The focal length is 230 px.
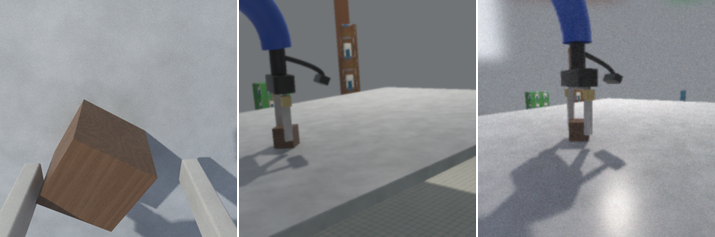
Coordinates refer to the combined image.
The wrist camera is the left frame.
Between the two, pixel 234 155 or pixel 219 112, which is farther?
pixel 234 155

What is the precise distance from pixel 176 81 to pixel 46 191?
11.9cm

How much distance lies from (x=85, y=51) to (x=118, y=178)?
0.09 meters

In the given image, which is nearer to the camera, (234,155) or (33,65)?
(33,65)

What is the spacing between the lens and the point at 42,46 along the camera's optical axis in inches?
6.20

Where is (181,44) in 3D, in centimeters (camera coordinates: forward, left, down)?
(16.0, -4.4, -5.2)

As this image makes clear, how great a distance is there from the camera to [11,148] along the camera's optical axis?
19.6 cm

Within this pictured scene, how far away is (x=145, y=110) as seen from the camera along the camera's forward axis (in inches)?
7.20

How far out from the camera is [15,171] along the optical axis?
207 mm

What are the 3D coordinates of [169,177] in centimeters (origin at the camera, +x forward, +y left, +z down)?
(21.6, -4.7, 5.5)

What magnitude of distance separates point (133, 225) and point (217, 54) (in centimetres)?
18.7

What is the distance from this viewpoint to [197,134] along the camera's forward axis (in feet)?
0.64

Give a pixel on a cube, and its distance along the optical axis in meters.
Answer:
(98, 168), 0.136 meters

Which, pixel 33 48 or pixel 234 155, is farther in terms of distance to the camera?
pixel 234 155

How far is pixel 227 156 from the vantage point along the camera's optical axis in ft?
0.68

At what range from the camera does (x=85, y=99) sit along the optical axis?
0.581 ft

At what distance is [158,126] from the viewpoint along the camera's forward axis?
0.19 meters

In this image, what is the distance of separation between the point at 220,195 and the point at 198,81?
12.4 cm
